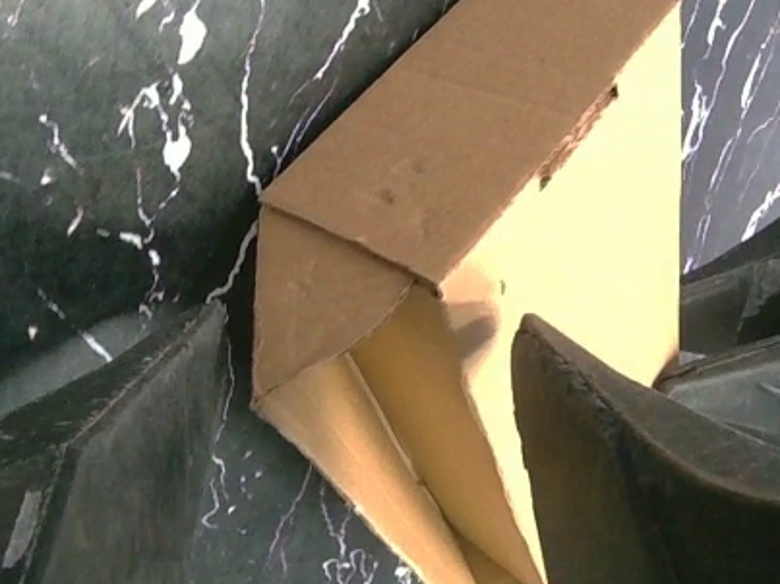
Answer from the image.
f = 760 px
Sideways distance, fingertips to the cardboard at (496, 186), in cm?
Answer:
Right 2.5 cm
